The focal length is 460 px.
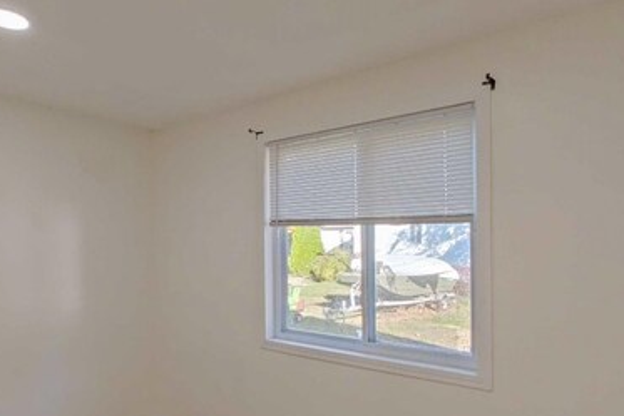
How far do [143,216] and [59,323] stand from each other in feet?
3.14

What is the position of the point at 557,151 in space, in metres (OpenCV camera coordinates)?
(0.99, -0.22, 1.87)

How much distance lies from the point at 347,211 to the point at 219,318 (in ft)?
4.01

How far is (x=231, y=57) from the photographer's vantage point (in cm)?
227

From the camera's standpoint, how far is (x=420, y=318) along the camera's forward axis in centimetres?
230

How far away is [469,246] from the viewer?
2132mm

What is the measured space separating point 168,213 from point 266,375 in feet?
4.76

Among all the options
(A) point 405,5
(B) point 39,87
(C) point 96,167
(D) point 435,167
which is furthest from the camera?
(C) point 96,167

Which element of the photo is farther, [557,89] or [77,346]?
[77,346]

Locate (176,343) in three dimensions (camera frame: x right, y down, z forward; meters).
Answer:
(-1.01, 1.02, 3.35)

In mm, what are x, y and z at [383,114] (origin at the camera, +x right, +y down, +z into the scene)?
(363, -466, 2364)

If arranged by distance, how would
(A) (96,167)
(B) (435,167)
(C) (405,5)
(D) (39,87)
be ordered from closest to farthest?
1. (C) (405,5)
2. (B) (435,167)
3. (D) (39,87)
4. (A) (96,167)

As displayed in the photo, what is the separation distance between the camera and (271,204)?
2.88 m

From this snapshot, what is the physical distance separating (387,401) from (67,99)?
2560mm

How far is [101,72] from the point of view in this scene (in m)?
2.42

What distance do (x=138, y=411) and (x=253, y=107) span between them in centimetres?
238

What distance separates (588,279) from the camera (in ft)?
5.82

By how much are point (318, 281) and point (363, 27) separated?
144 centimetres

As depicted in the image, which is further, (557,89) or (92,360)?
(92,360)

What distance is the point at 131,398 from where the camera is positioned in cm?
331

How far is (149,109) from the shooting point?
121 inches

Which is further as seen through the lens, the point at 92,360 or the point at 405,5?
the point at 92,360

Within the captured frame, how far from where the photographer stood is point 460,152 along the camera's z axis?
2.16 meters
